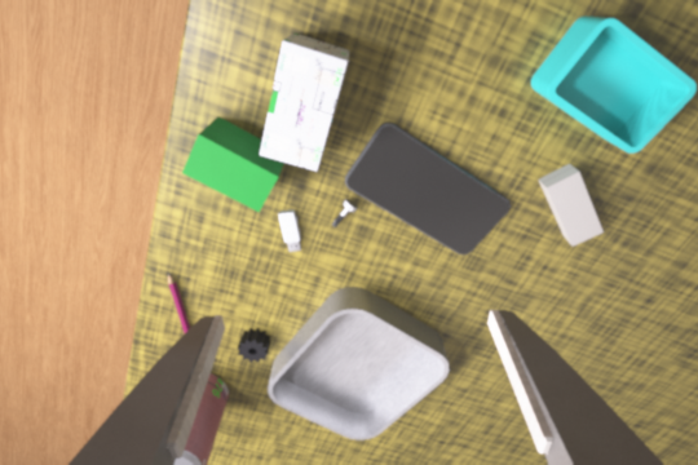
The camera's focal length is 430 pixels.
Where is the tray at (357, 364) left-right relative to the gripper fingers, and how far? (in cm) Count left as positive. -1.0
In which lateral direction, left or right, does the tray at (613, 82) sit relative to the gripper? right
Is the block at (570, 204) further left than the gripper is? Return a boolean. False
Is 50 cm more than the distance from the fingertips to the box at (303, 101)? Return a boolean. True
